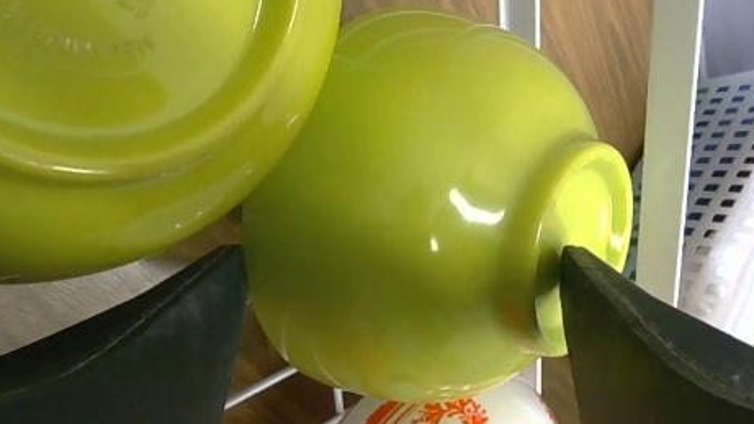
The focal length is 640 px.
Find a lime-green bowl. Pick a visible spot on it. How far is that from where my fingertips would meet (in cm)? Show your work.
Where the fingertips would meet: pixel (402, 265), depth ≈ 14.9 cm
Lime-green bowl: pixel (409, 230), depth ≈ 12.5 cm
Ahead = object depth - fingertip depth = 12.5 - 14.9 = -2.4 cm
Right of the fingertips ≈ 0.3 cm
Down from the fingertips ≈ -1.0 cm
Distance = √(ahead² + right² + down²) = √((-2.4)² + 0.3² + (-1.0)²) = 2.6 cm
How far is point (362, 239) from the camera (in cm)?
12.6
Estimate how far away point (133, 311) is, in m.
0.104
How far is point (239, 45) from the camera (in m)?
0.096
